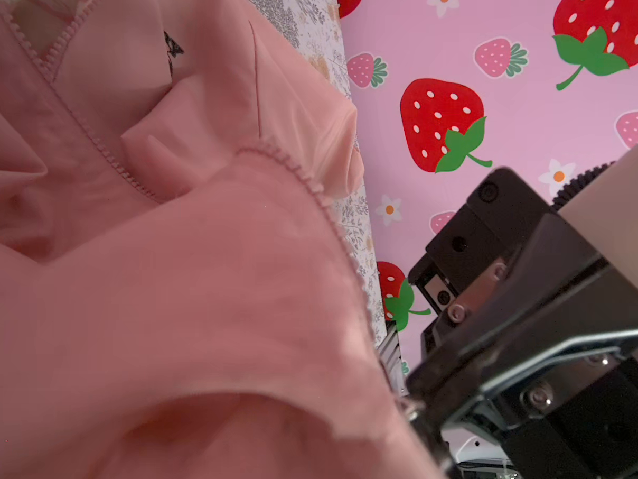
line length the surface at column 108, row 71 to the surface at column 473, row 128: 0.612 meters
point-to-point distance the surface at column 21, row 134–the surface at column 236, row 81: 0.152 meters
the surface at column 135, row 72 distance from the surface at column 561, row 79: 0.661 meters
the surface at column 473, row 128 z-depth: 0.661 meters
which nearer the surface at column 236, row 81 or the surface at column 108, row 71: The surface at column 108, row 71
the surface at column 21, row 134 z distance from camera: 0.202 meters
